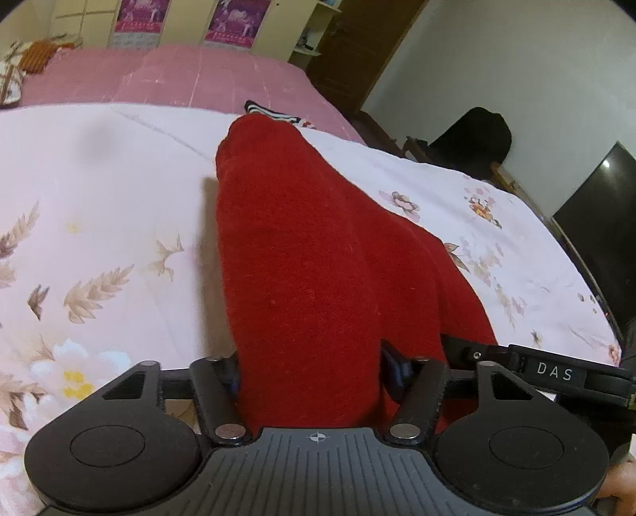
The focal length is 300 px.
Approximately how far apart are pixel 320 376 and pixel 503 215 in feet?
1.878

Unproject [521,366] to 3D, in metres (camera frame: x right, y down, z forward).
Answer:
(0.122, 0.055, 0.139)

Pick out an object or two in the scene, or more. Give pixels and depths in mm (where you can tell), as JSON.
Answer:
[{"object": "pink bedspread", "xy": [179, 76], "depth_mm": 888}, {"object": "pale floral bedsheet", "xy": [99, 238], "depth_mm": 168}, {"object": "red knitted garment", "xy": [302, 254], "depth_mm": 133}, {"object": "dark flat screen", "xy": [596, 238]}, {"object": "black chair", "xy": [473, 139], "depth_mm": 1838}]

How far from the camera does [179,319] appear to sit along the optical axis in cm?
16.5

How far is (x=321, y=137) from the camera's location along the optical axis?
393mm

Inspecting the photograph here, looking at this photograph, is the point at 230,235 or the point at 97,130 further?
the point at 97,130

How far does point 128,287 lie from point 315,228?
0.406 ft

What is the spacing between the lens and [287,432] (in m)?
0.061

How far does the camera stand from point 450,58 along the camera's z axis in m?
2.022

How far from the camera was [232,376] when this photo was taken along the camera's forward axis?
10.3 centimetres

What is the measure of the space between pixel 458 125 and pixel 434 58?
38.43 inches

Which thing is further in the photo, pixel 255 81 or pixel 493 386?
pixel 255 81

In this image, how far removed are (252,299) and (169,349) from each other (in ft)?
0.232

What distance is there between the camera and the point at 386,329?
150 millimetres

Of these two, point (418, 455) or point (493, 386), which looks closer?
point (418, 455)

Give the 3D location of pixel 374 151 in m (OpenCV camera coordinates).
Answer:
(0.094, -0.197, 0.444)

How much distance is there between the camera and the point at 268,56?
6.259 feet

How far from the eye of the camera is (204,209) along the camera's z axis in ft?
0.740
